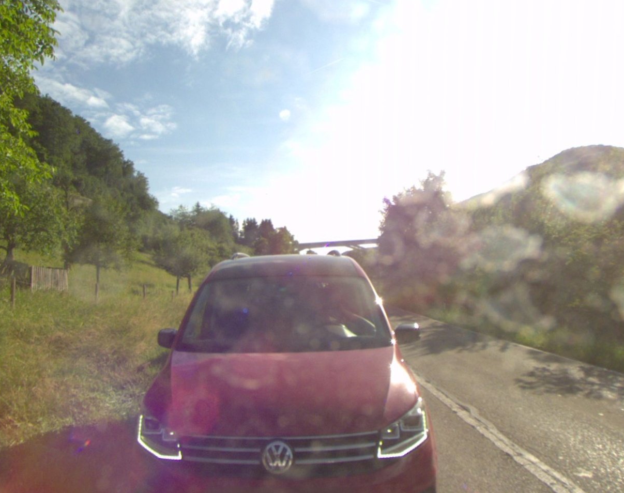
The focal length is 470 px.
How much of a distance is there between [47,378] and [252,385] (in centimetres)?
425

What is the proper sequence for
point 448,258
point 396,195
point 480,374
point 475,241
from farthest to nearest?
1. point 396,195
2. point 475,241
3. point 448,258
4. point 480,374

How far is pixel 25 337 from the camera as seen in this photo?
7.90m

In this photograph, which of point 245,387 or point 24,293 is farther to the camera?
point 24,293

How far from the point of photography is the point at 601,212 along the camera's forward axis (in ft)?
62.4

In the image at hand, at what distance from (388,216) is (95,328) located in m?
26.4

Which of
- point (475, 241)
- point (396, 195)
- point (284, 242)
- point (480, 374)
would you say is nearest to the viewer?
point (480, 374)

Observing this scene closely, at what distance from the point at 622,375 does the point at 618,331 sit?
4.80 m

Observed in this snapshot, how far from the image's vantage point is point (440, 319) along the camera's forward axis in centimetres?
1705

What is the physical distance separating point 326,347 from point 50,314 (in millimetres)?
8263

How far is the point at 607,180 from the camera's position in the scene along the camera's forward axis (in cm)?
1856

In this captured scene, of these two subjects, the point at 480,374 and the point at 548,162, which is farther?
the point at 548,162

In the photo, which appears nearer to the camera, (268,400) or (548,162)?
(268,400)

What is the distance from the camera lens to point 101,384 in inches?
277

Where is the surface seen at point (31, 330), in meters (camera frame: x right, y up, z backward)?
(-5.14, -1.53, -8.10)

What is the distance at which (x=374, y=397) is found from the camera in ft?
8.78

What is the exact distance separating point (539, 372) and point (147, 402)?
719cm

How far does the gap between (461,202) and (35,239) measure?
88.0ft

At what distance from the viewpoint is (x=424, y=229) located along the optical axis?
106ft

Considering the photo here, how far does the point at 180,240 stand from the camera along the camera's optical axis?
32.1 metres

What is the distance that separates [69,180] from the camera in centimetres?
3296

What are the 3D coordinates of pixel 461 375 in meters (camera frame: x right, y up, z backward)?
(2.43, -2.15, -7.83)

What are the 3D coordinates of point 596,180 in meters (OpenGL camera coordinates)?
(11.10, 2.51, -19.82)
